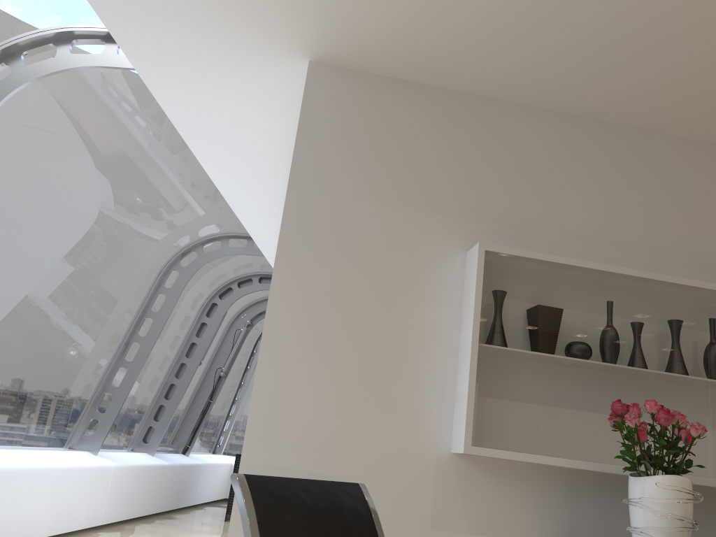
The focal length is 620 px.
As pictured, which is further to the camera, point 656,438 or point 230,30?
point 230,30

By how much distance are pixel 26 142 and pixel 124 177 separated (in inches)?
41.7

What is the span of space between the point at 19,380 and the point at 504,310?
4.42 meters

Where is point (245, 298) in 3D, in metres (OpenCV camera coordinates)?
(-1.69, 0.45, 9.35)

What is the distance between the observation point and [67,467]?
18.1 feet

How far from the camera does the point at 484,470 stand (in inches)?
106

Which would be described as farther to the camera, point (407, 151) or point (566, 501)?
point (407, 151)

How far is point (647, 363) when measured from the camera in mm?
2772

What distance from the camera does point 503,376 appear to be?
2.65 m

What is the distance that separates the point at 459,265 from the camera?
2.94m

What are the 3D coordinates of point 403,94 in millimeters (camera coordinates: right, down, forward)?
(228, -879, 3137)

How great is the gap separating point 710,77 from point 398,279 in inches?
67.0

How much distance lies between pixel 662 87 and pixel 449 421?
1875mm

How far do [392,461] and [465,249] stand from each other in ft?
3.38

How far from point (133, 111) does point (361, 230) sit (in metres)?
2.53

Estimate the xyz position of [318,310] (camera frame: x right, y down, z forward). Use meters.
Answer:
(-0.18, 0.19, 2.77)

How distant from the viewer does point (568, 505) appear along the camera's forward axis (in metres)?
2.72

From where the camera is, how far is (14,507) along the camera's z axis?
480cm

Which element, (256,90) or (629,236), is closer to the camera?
(629,236)

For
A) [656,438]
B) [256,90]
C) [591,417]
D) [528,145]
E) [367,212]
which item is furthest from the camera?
[256,90]

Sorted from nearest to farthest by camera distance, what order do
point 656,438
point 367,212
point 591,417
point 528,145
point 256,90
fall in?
point 656,438, point 591,417, point 367,212, point 528,145, point 256,90

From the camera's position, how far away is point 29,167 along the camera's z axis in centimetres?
447

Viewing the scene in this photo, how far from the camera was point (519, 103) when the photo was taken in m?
3.23
